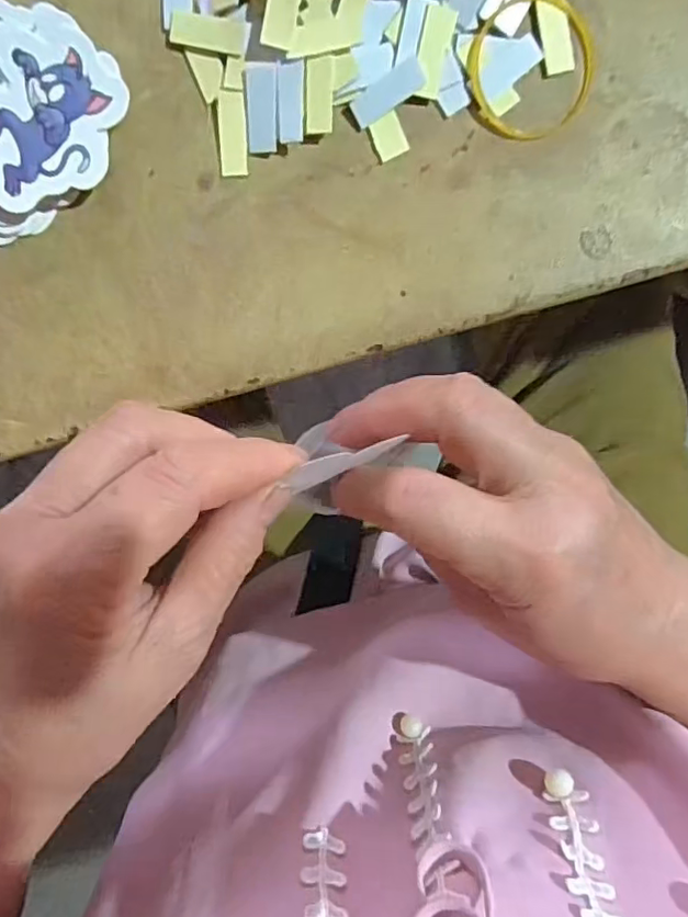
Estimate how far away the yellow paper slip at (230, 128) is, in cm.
23.3
